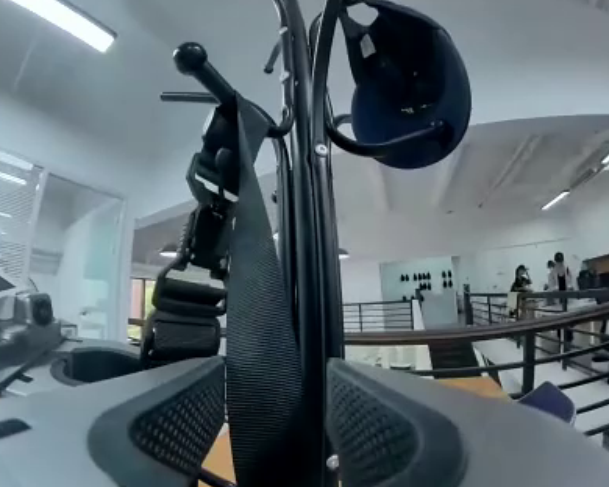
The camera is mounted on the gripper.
Input: farther from camera: pixel (363,64) than pixel (128,67)? Reply YES or NO.
Output: NO
Input: between pixel (169,195) and pixel (289,41) which is further from camera
Output: pixel (169,195)
Input: What depth would a depth sensor at the camera report for pixel (128,208) (m)?
Output: around 2.16 meters
Input: What's the straight distance from pixel (363,64) over to pixel (177,163) (m)?
Output: around 2.47 meters
